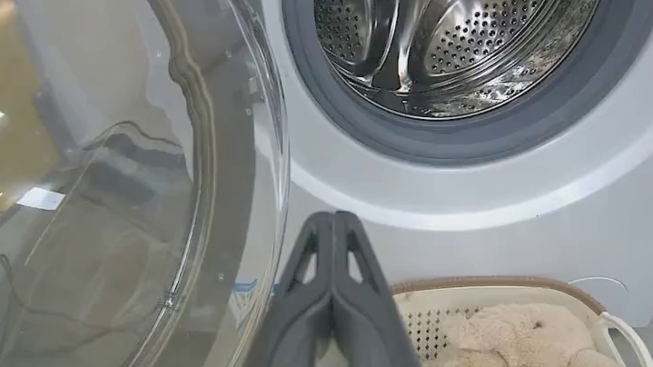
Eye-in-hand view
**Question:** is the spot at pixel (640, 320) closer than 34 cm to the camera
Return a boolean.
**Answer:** false

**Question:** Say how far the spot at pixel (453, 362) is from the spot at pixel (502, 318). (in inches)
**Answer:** about 3.1 in

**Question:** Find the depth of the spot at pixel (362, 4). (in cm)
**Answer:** about 76.0 cm

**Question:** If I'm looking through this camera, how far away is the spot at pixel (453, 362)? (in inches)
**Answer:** about 20.5 in

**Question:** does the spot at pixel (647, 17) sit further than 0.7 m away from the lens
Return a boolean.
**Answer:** false

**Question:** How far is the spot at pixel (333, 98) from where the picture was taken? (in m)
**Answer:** about 0.457 m

